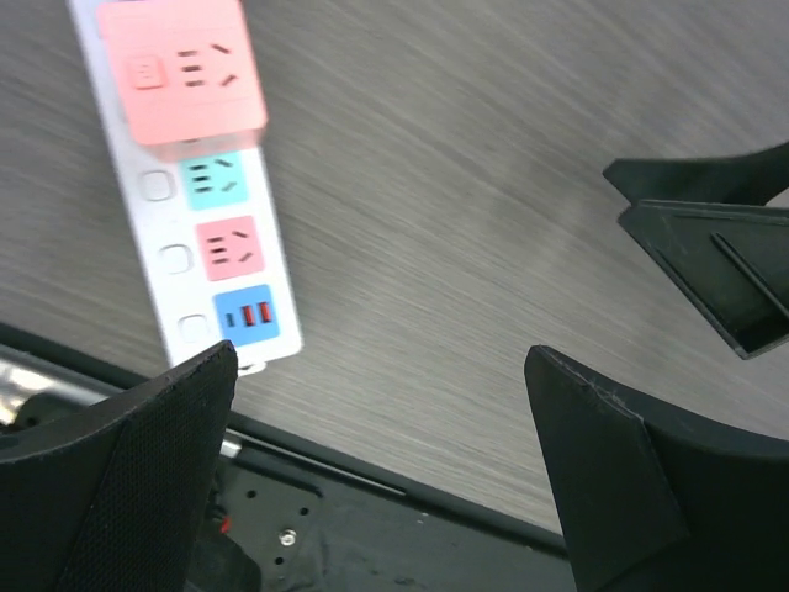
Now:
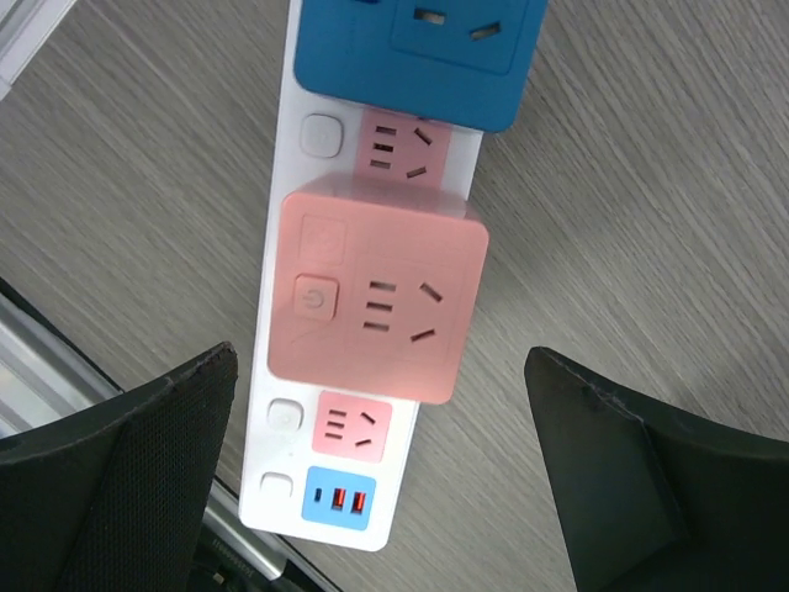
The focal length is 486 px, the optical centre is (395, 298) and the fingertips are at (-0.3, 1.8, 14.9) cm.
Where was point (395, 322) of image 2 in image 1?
[206, 76]
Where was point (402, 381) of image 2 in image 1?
[231, 117]
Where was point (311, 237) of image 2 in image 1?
[124, 30]
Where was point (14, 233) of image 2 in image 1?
out of view
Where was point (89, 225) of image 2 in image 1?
out of view
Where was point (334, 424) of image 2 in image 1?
[217, 251]
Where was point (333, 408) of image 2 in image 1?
[210, 237]
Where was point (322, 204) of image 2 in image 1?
[123, 7]
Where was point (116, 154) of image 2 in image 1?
out of view
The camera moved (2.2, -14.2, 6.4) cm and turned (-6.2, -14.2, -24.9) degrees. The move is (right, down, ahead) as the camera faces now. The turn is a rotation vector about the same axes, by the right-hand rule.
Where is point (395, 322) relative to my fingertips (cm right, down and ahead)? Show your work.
Same point in image 1: (206, 76)
Lens distortion: small
Corrected for the turn = (206, 76) rotated by (6.2, 14.2, 24.9) degrees = (446, -15)
Parallax in y = -15 − 322 = -337 px
Pixels from centre = -15 − 298 = -313 px
Depth = (focal length × move down − pixels from centre × move ahead) ÷ parallax = (486 × (-14.2) − (-313) × 6.4) ÷ (-337) = (-6901.2 − (-2003.2)) ÷ (-337) = -4898 ÷ (-337) = 14.5 cm
Right of the camera = (x − centre x) × depth ÷ focal length = (395 − 395) × 14.5 ÷ 486 = 0.0 cm
Down from the camera = (y − centre y) × depth ÷ focal length = (322 − 298) × 14.5 ÷ 486 = 0.7 cm
From the fingertips = (right, down, depth) − fingertips = (0.0, 0.7, 14.5) − (-0.3, 1.8, 14.9) = (0.3, -1.1, -0.4) cm
Between the fingers? maybe
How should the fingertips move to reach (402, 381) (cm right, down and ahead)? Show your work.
Same point in image 1: (231, 117)
Lens distortion: small
Corrected for the turn = (231, 117) rotated by (6.2, 14.2, 24.9) degrees = (452, 34)
Parallax in y = 34 − 381 = -347 px
Pixels from centre = 34 − 298 = -264 px
Depth = (focal length × move down − pixels from centre × move ahead) ÷ parallax = (486 × (-14.2) − (-264) × 6.4) ÷ (-347) = (-6901.2 − (-1689.6)) ÷ (-347) = -5211.6 ÷ (-347) = 15.0 cm
Right of the camera = (x − centre x) × depth ÷ focal length = (402 − 395) × 15.0 ÷ 486 = 0.2 cm
Down from the camera = (y − centre y) × depth ÷ focal length = (381 − 298) × 15.0 ÷ 486 = 2.6 cm
From the fingertips = (right, down, depth) − fingertips = (0.2, 2.6, 15.0) − (-0.3, 1.8, 14.9) = (0.5, 0.8, 0.1) cm
Between the fingers? yes
